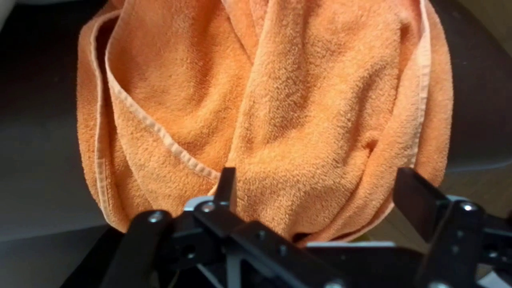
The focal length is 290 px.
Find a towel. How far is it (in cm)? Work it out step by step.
Location: (290, 90)
Edge pixels: (78, 122), (450, 122)
Size in pixels = 450 - 78 = 372 px
Actual size ≈ 34.0 cm
Depth = focal length * actual size / size in pixels = 290 * 34.0 / 372 = 26.5 cm
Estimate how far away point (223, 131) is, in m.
0.26
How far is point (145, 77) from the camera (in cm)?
25.0
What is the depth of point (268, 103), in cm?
24.1
